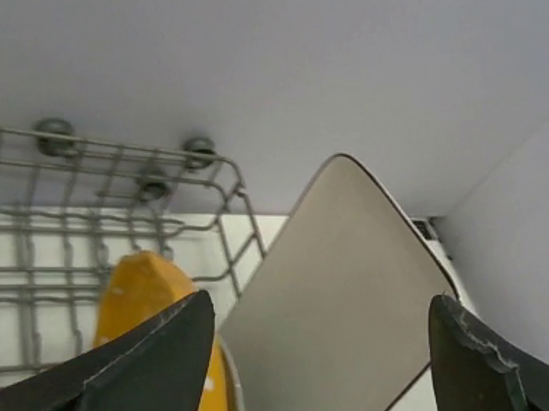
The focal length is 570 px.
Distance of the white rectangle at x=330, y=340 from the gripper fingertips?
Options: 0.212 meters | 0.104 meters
0.212 meters
